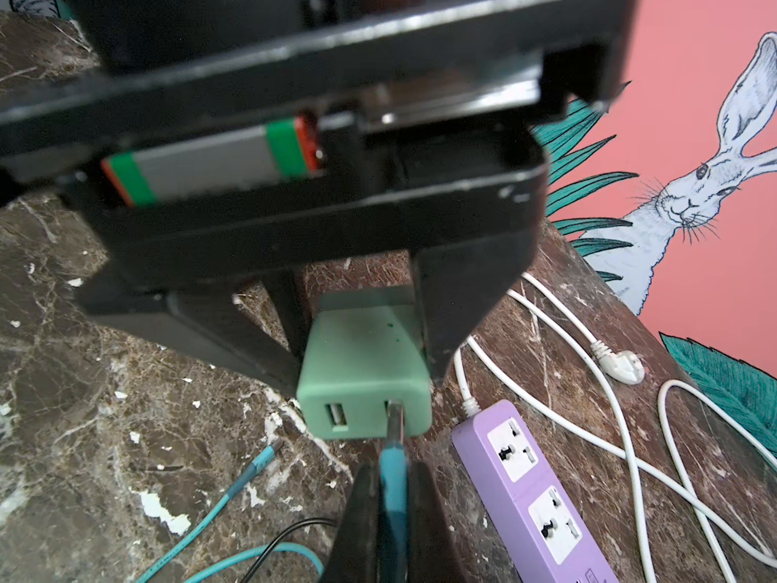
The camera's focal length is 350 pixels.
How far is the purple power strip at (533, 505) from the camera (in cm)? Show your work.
Real span ~ 5.6 cm
Edge pixels: (495, 527), (562, 489)
Apparent span = sqrt((562 - 495)**2 + (527 - 489)**2) = 77 px
Distance from the camera = focal length * real span / apparent span = 350 * 5.6 / 77 = 25.5 cm
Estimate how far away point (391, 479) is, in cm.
8.5
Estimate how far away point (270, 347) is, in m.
0.096
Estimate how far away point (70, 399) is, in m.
0.198
